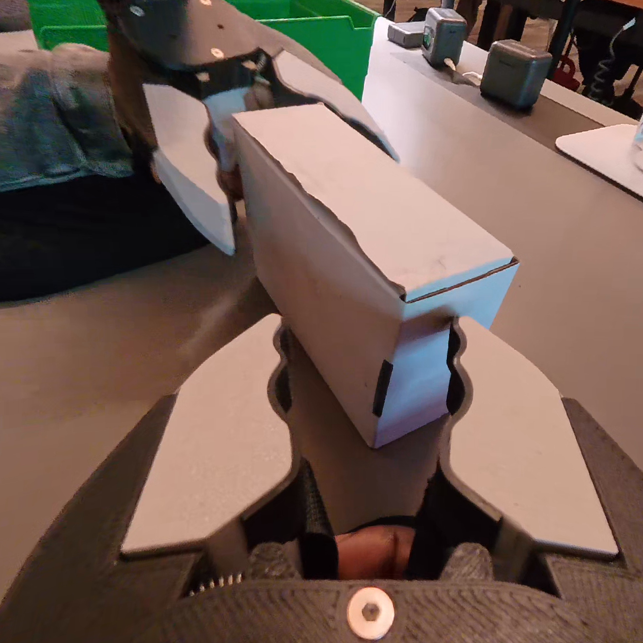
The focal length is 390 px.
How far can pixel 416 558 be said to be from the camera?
0.15 m

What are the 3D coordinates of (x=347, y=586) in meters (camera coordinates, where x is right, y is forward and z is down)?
(0.004, 0.051, 0.036)

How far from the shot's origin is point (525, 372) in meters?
0.09

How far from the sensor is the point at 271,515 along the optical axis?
6.9 centimetres

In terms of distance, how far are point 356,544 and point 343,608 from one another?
124 mm

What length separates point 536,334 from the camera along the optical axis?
0.25 m

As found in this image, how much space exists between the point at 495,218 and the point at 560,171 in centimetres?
13.6

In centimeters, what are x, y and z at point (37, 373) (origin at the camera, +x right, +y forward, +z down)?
(-15.2, 23.5, 3.0)

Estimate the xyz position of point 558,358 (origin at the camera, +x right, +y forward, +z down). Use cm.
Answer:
(15.4, 23.2, 2.4)

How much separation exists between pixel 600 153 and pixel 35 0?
0.61 meters

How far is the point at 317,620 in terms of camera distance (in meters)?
0.05

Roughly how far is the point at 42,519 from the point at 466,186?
0.39 meters

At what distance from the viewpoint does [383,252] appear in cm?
13.4

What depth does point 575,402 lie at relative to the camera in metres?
0.08

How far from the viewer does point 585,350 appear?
235mm

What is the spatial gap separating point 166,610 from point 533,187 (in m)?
0.44

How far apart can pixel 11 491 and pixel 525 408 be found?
8.67 inches

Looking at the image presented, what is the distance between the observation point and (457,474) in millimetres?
69
